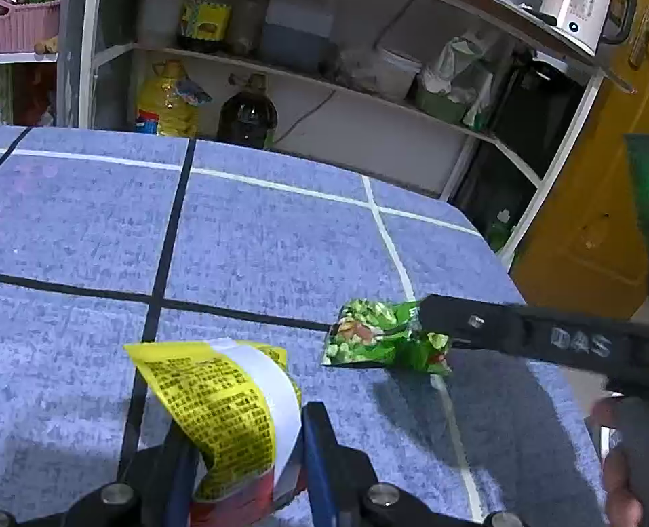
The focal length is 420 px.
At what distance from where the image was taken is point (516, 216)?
102.9 cm

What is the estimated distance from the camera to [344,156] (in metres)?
1.28

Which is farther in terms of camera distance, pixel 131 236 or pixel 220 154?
pixel 220 154

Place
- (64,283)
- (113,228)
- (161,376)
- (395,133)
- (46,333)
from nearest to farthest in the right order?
(161,376)
(46,333)
(64,283)
(113,228)
(395,133)

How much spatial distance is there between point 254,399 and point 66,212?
218 millimetres

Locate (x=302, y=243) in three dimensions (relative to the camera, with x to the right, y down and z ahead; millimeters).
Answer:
(-16, -14, 295)

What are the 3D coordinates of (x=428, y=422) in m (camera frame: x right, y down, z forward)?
(0.059, 0.084, 0.210)

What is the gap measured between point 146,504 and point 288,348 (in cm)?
15.1

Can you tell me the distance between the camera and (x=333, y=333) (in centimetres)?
23.4

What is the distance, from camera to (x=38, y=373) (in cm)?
15.0

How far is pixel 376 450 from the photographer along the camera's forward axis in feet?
0.61

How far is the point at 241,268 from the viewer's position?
0.25 meters

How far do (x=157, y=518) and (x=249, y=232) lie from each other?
232mm

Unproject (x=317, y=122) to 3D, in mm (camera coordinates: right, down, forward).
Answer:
(-11, -418, 1191)

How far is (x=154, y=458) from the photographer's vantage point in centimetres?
8.3

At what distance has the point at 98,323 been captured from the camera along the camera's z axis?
184mm

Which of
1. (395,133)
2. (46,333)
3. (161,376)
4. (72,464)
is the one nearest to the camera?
(161,376)

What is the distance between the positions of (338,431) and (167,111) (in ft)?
3.24

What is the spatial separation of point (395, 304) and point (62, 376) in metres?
0.19

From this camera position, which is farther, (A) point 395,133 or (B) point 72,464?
(A) point 395,133

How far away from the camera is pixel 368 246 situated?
1.058 ft

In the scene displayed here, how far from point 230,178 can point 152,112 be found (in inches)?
30.66
